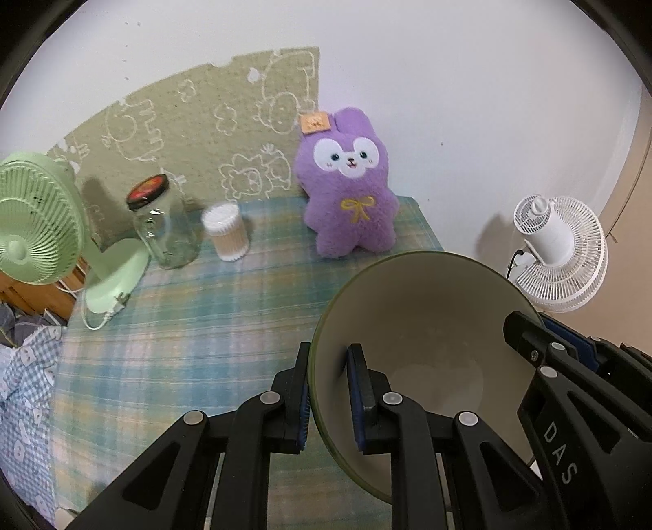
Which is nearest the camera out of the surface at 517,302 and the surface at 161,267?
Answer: the surface at 517,302
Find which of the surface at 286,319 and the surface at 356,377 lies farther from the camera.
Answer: the surface at 286,319
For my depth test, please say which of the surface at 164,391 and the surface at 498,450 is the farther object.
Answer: the surface at 164,391
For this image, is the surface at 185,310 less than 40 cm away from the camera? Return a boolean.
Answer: true
